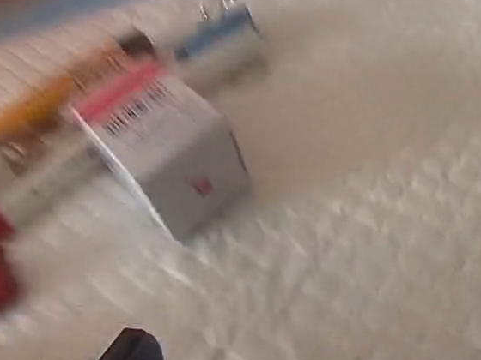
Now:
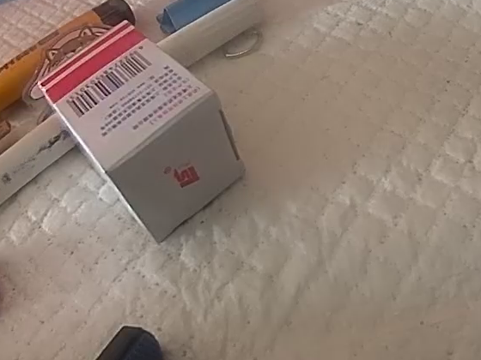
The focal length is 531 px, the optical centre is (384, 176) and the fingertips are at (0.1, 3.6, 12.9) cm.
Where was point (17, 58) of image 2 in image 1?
[49, 85]
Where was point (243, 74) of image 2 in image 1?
[250, 99]
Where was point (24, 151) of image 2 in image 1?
[57, 166]
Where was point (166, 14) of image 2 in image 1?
[181, 45]
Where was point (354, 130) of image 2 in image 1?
[346, 149]
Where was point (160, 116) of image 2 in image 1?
[179, 136]
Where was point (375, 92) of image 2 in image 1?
[365, 115]
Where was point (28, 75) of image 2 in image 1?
[60, 99]
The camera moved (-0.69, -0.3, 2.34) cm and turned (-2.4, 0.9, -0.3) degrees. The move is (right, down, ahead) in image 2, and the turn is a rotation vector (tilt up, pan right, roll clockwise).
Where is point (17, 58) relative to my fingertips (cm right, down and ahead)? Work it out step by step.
Same point in image 1: (49, 85)
Lens distortion: too large to triangulate
Estimated depth ≈ 15.4 cm
Right of the camera ≈ -13.2 cm
Down from the camera ≈ -4.2 cm
Offset = (right, down, depth) - fingertips = (-13.2, -4.2, 15.4) - (0.1, 3.6, 12.9) = (-13.3, -7.8, 2.5) cm
Between the fingers? no
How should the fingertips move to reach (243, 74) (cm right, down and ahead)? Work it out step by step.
Same point in image 1: (250, 99)
Lens distortion: small
With the camera's turn undone = (250, 99) rotated by (2.4, -0.9, 0.3) degrees = (241, 75)
Shift in x = 241 - 243 = -2 px, too small to triangulate
Estimated depth ≈ 16.5 cm
Right of the camera ≈ -4.6 cm
Down from the camera ≈ -3.3 cm
Offset = (right, down, depth) - fingertips = (-4.6, -3.3, 16.5) - (0.1, 3.6, 12.9) = (-4.7, -6.9, 3.6) cm
Between the fingers? no
